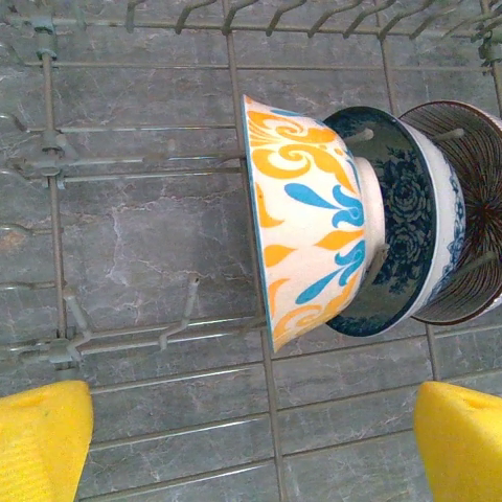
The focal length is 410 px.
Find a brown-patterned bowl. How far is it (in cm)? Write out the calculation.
Pixel: (498, 167)
Edge pixels: (473, 107), (487, 310)
Apparent size = sqrt((487 - 473)**2 + (310 - 107)**2) = 203 px
Actual size ~ 9.0 cm
Distance from the camera = focal length * actual size / apparent size = 410 * 9.0 / 203 = 18.2 cm
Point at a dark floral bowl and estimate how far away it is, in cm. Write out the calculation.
Pixel: (424, 206)
Edge pixels: (394, 118), (397, 324)
Apparent size = sqrt((397 - 394)**2 + (324 - 118)**2) = 206 px
Actual size ~ 9.0 cm
Distance from the camera = focal length * actual size / apparent size = 410 * 9.0 / 206 = 17.9 cm
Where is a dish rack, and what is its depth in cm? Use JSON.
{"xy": [68, 18], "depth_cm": 27.2}
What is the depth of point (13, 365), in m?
0.237
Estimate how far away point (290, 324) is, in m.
0.161
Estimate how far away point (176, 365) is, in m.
0.257
